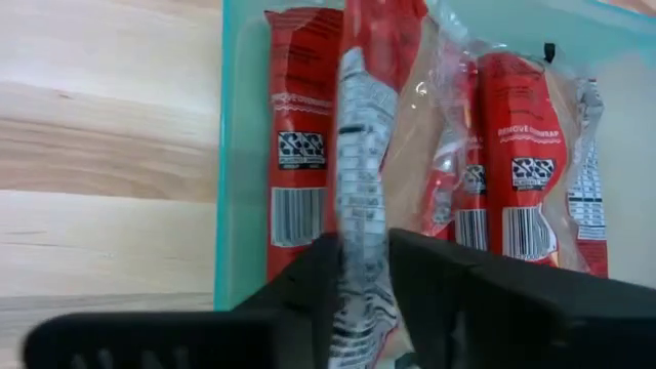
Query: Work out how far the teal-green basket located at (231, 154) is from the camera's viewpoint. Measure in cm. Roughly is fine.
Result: 17 cm.
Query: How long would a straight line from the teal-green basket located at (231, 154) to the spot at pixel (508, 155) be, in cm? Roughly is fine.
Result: 14 cm.
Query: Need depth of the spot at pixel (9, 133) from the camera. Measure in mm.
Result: 133 mm.
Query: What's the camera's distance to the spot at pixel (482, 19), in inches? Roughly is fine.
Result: 9 in.
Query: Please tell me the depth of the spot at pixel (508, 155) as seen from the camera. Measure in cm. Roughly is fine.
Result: 16 cm.
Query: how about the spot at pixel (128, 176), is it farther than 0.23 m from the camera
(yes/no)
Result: No.
